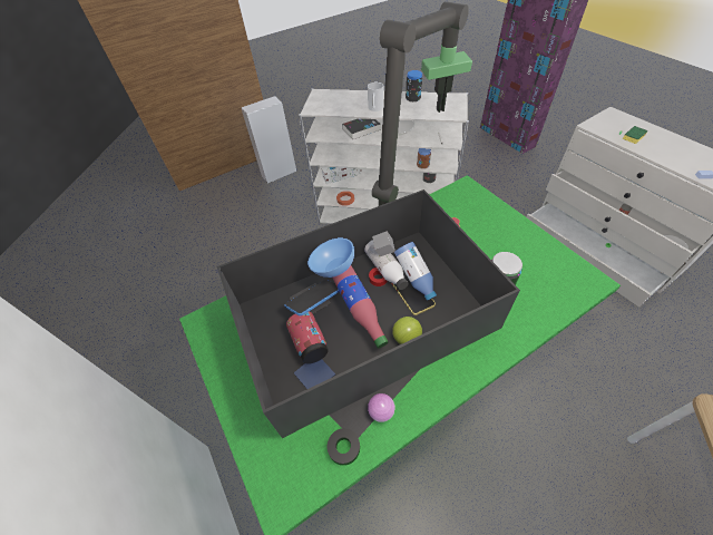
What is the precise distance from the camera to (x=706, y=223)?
1.676 meters

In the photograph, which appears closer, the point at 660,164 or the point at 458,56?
the point at 458,56

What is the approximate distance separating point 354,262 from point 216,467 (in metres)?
1.145

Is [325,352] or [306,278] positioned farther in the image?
[306,278]

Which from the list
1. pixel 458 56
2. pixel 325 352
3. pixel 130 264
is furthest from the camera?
pixel 130 264

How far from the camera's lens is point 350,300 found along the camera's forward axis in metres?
0.939

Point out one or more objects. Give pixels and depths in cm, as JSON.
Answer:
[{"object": "bowl", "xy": [332, 258], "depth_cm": 100.0}, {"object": "block", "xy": [383, 243], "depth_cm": 100.8}, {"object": "bottle", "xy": [360, 304], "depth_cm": 92.4}]

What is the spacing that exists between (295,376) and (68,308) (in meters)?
1.964

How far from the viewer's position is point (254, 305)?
3.479 ft

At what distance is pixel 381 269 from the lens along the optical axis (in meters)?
1.040

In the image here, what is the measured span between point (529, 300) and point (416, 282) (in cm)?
31.6

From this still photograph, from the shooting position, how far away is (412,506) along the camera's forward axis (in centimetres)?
147.9

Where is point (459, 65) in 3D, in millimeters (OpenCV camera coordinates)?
(288, -566, 1058)

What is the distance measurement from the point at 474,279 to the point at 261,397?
0.607m

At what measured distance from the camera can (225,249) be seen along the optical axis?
2.403 metres

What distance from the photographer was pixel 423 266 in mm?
1007

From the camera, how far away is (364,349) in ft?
3.143

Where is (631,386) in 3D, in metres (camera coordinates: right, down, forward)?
(1.253, 0.541, 1.725)
